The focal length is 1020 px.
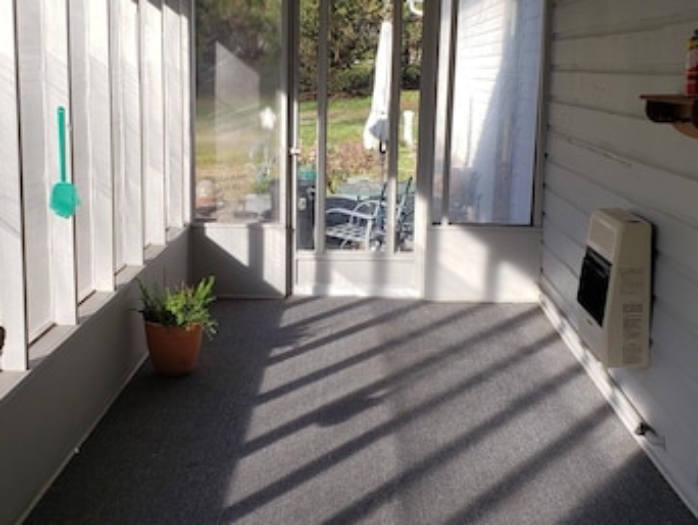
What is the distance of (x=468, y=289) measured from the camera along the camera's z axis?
6.86 meters

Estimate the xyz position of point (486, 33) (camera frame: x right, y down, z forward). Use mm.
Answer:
(884, -1474, 6615)

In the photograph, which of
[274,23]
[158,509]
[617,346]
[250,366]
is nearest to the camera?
[158,509]

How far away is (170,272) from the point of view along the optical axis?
6.10 m

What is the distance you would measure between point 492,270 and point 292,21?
2.11 metres

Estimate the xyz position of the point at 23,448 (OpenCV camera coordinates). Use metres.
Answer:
(-1.13, 0.64, 3.47)

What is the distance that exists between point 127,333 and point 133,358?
0.19m

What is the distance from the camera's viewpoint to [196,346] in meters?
5.12

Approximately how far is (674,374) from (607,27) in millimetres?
1947

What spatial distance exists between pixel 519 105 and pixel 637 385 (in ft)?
8.66

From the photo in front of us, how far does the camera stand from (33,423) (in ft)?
11.8

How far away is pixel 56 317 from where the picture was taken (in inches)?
161

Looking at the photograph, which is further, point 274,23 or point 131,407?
point 274,23

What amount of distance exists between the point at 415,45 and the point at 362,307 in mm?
1745

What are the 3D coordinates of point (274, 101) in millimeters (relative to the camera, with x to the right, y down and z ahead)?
(-497, -1070, 6741)

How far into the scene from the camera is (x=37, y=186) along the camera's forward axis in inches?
152

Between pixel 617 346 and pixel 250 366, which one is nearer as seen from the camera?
pixel 617 346

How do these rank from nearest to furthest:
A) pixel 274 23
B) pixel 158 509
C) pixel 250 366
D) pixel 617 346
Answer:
pixel 158 509
pixel 617 346
pixel 250 366
pixel 274 23

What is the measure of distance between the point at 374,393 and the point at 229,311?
1.83 m

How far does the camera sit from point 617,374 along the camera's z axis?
190 inches

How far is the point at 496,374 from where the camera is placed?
208 inches

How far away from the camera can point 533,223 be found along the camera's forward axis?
676 centimetres

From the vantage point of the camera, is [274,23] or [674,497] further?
[274,23]
